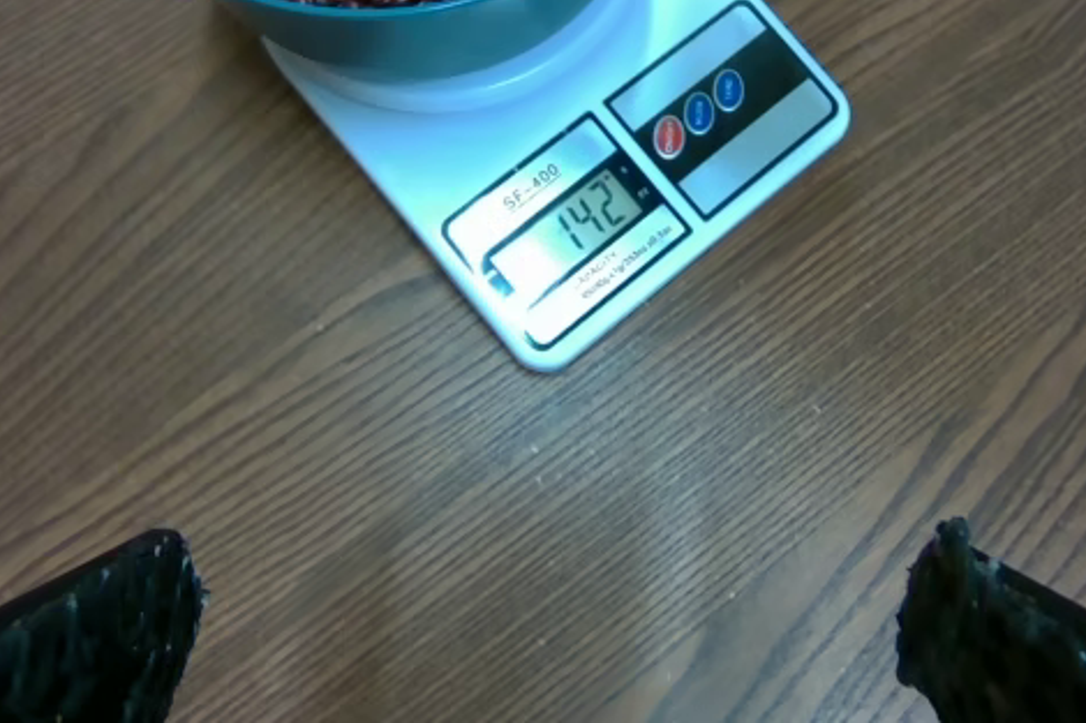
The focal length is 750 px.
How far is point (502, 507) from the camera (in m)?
0.251
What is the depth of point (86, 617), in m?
0.074
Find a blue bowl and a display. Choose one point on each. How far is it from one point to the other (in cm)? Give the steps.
Blue bowl: pixel (451, 38), depth ~ 20.1 cm
Display: pixel (594, 213), depth ~ 25.9 cm
Offset across the image ~ 5.7 cm
Depth offset = 25.9 - 20.1 = 5.8 cm
Distance = sqrt(offset across the image**2 + depth offset**2) = sqrt(5.7**2 + 5.8**2) = 8.1 cm
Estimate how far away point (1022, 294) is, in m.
0.269
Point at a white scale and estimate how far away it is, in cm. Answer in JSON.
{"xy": [569, 165], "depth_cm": 26.0}
